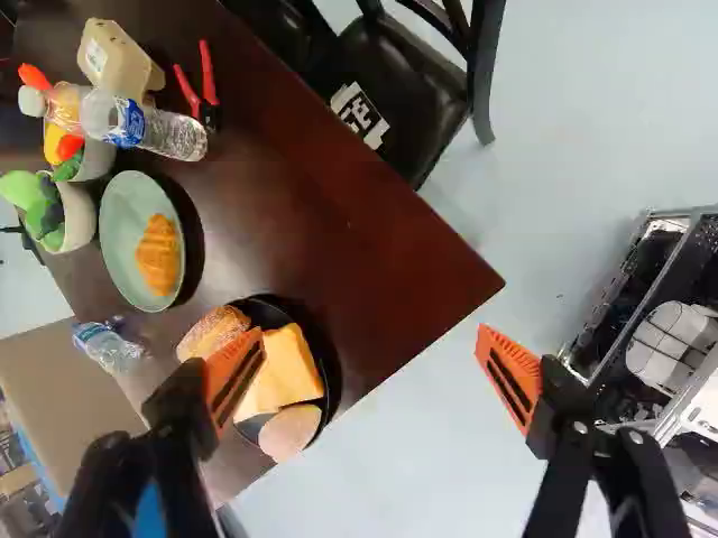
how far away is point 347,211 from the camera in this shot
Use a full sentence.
As far as I can tell, point 347,211 is 334 millimetres from the camera.
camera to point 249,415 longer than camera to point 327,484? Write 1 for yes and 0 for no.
0
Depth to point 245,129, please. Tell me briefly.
The camera sees point 245,129 at a depth of 373 millimetres.
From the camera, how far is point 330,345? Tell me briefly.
Point 330,345 is at a depth of 378 millimetres.
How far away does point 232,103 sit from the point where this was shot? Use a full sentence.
In this image, the depth of point 232,103 is roughly 375 millimetres.
